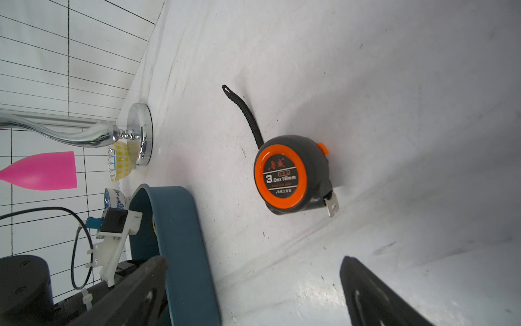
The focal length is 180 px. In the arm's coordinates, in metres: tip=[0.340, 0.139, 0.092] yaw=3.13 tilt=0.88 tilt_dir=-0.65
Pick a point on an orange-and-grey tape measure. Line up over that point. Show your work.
Orange-and-grey tape measure: at (290, 175)
Going straight down, the gripper lands at: (320, 230)
Offset right in the picture ≈ -0.004 m
Offset up in the picture ≈ 0.043 m
Picture right, in the arm's axes = (cos(yaw), sin(yaw)) = (cos(3.13), sin(3.13)) = (-1.000, 0.012)
Picture up, in the arm's axes = (-sin(yaw), cos(yaw)) = (-0.012, -1.000)
Move = offset right * picture right + offset up * picture up = -0.004 * (-1.000, 0.012) + 0.043 * (-0.012, -1.000) = (0.003, -0.043) m
Target = tip + move = (0.340, 0.139) + (0.003, -0.043) = (0.343, 0.096) m
Distance to move = sqrt(0.003^2 + (-0.043)^2) = 0.043 m
Lined up already (within 0.02 m)? 0.043 >= 0.02, so no
